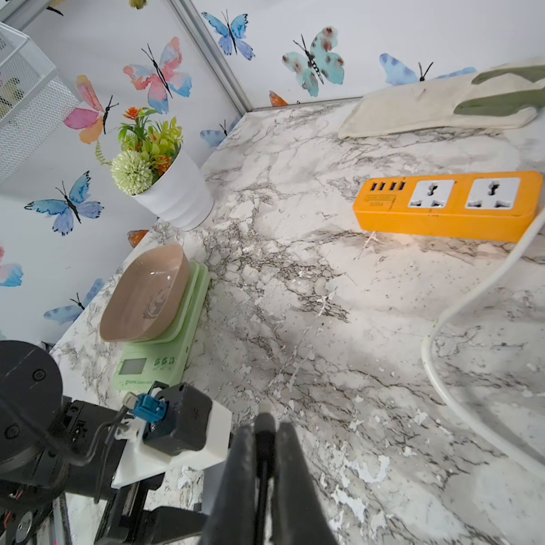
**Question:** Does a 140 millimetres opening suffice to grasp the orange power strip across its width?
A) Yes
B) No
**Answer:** A)

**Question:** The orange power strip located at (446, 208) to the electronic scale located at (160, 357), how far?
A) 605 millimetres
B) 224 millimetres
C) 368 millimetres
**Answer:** C)

